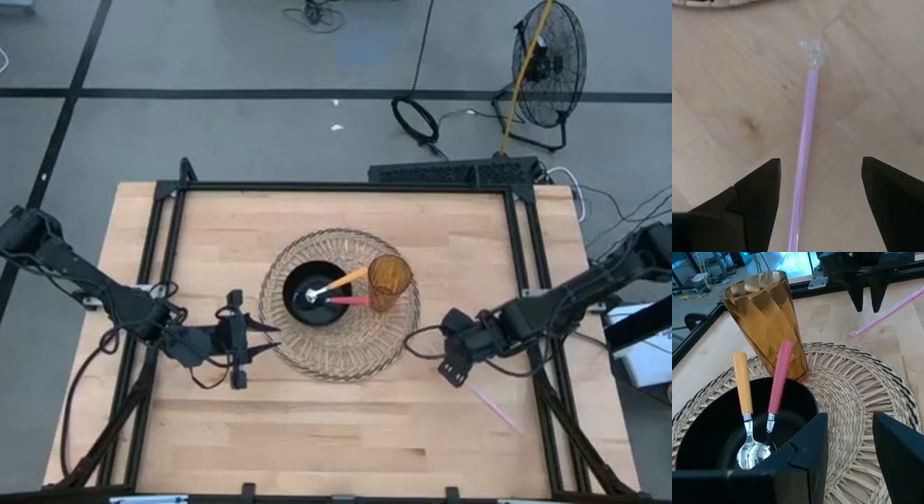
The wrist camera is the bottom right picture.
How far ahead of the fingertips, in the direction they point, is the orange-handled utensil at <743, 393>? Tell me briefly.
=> About 166 millimetres.
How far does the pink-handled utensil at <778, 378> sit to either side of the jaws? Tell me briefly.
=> About 73 millimetres left, I think.
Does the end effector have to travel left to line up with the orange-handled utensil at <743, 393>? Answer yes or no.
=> Yes
